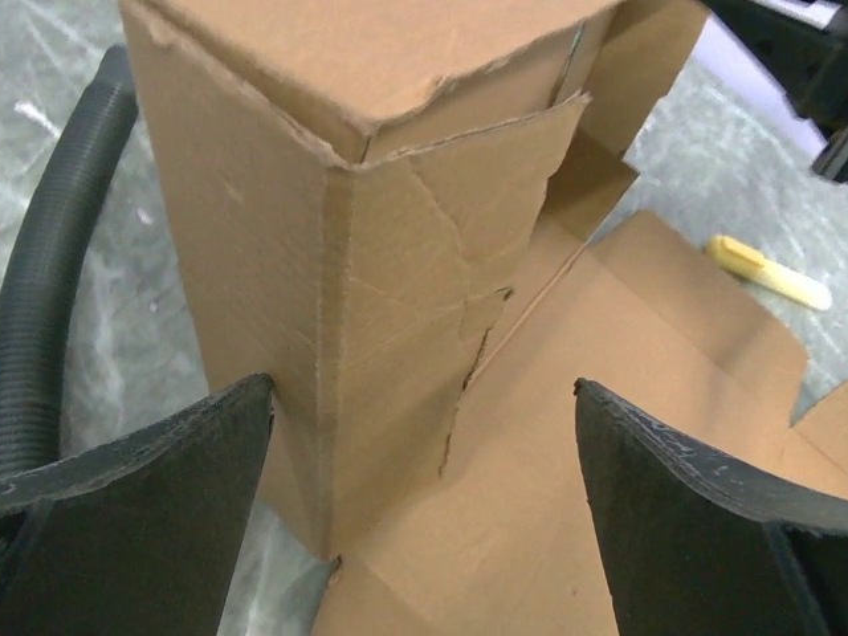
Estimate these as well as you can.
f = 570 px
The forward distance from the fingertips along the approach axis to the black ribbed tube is 3.2 cm.
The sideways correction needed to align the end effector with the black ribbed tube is 14.6 cm to the left.
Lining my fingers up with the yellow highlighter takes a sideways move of 22.7 cm to the right.
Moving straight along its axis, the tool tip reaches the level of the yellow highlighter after 23.4 cm.
